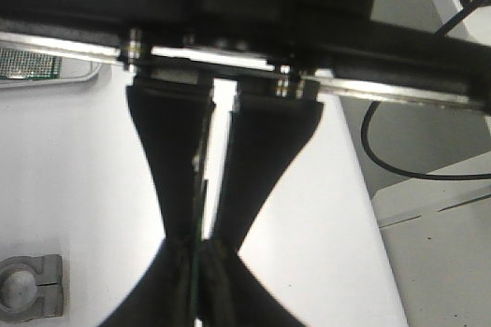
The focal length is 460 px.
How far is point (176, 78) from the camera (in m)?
0.12
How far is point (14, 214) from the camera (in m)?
0.32
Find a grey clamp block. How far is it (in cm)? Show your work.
Position in the image: (18, 289)
Edge pixels: (16, 257), (18, 322)
Apparent span = √((18 - 16)² + (322 - 257)²) = 65 px
Real span ≈ 4.0 cm
Depth = focal length · real span / apparent span = 460 · 4.0 / 65 = 28.3 cm
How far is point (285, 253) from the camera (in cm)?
31.2
